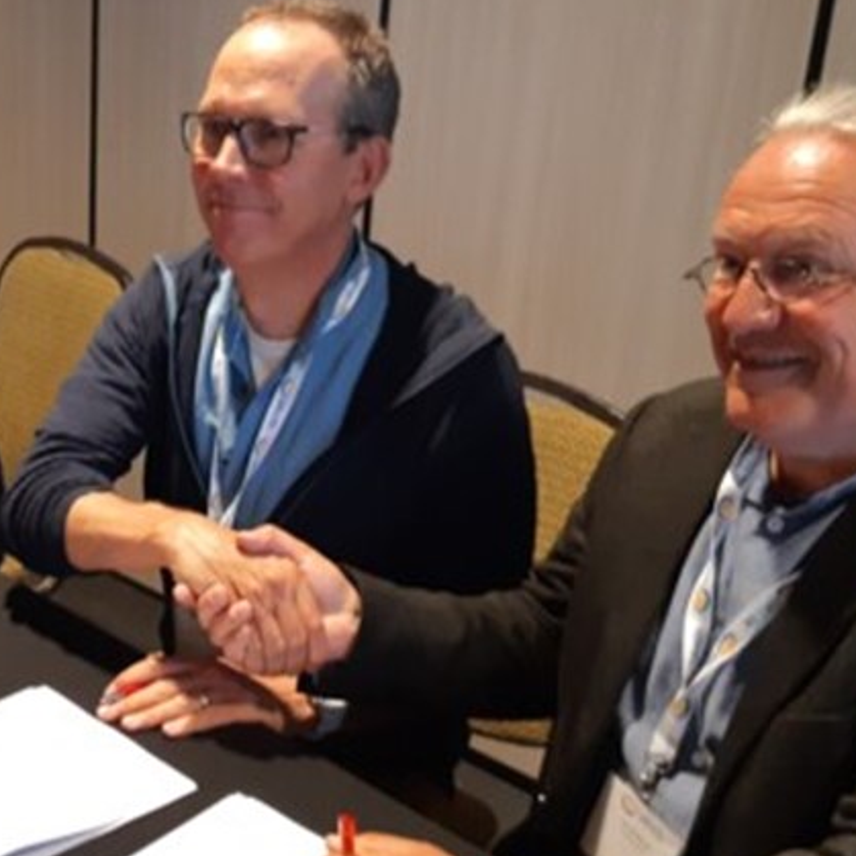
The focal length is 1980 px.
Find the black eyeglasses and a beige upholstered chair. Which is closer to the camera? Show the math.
Black eyeglasses: at (783, 276), depth ≈ 135.7 cm
Beige upholstered chair: at (558, 491), depth ≈ 193.0 cm
Compare the depths: 135.7 < 193.0
Closer to the camera: black eyeglasses
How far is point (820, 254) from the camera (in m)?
1.339
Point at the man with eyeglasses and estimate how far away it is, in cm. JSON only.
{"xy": [284, 401], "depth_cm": 181.4}
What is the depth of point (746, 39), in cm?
224.3
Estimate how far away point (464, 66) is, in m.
2.548
